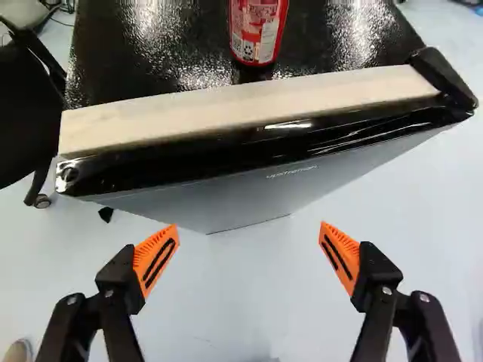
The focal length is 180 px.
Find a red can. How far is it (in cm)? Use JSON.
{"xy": [257, 20], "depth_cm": 16.2}
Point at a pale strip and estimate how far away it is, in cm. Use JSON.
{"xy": [163, 117], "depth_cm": 18.1}
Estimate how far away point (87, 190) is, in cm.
16.0
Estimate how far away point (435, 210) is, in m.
1.051
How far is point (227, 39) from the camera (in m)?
0.224
